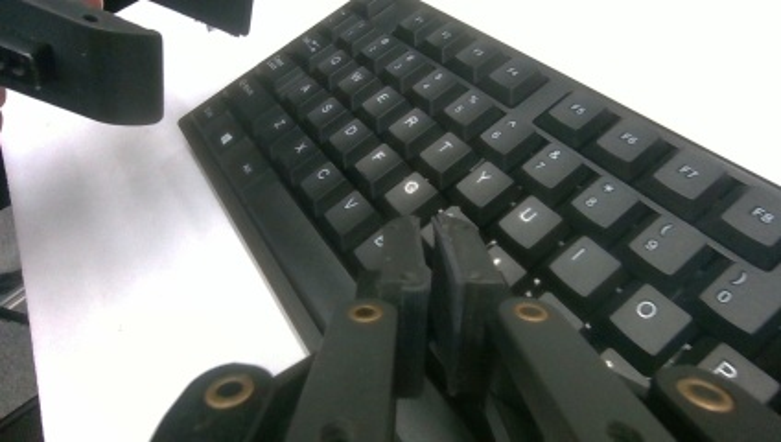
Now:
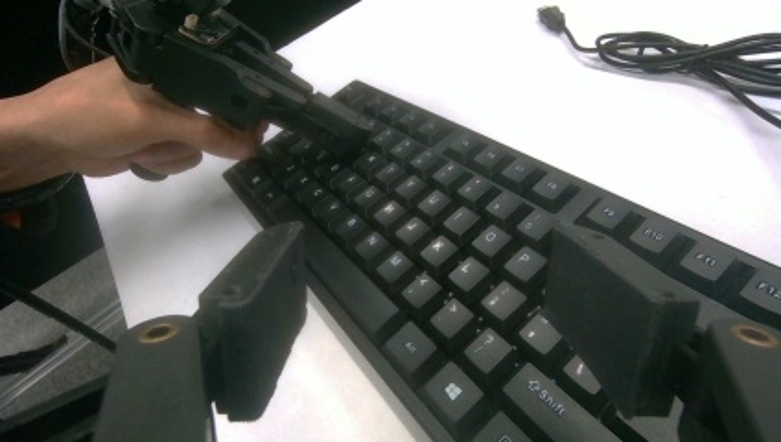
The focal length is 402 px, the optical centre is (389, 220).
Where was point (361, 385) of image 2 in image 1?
out of view
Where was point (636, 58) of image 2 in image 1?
out of view
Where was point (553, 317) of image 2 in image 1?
on the gripper
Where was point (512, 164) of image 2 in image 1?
[674, 162]
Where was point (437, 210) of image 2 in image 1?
[537, 239]
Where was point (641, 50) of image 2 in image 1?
out of view
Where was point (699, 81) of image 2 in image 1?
out of view
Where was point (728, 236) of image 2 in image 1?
out of view
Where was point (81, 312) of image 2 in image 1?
hidden
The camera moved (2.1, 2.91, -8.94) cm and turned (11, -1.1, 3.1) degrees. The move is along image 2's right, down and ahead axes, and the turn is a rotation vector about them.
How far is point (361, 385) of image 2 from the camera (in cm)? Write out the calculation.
In image 1: out of view, so can't triangulate
Estimated depth ~ 17.3 cm
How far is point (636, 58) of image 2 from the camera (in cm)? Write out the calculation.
In image 1: out of view, so can't triangulate
Estimated depth ~ 25.5 cm
